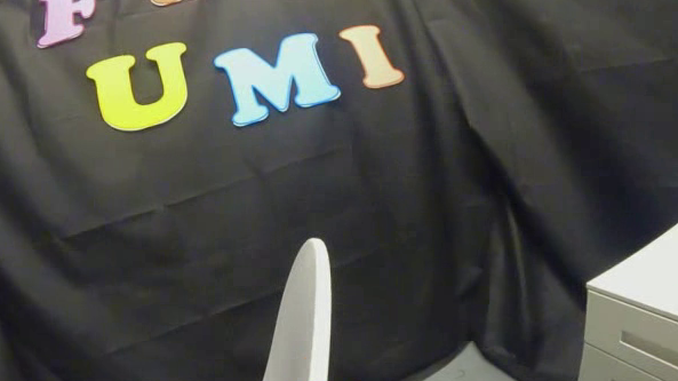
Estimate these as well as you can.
[INFO] distance camera to the point at (x=502, y=364): 1016 millimetres
[INFO] the point at (x=94, y=164) depth (from camera): 887 millimetres
[INFO] range to the point at (x=89, y=120): 903 millimetres
[INFO] estimated depth of the black cloth wall at (x=164, y=246): 928 millimetres
[INFO] the point at (x=264, y=169) depth from viewpoint: 1084 millimetres
[INFO] the point at (x=504, y=344) distance to camera: 1112 millimetres
[INFO] the point at (x=427, y=298) depth from viewpoint: 1202 millimetres
[INFO] distance from camera to the point at (x=255, y=195): 1058 millimetres
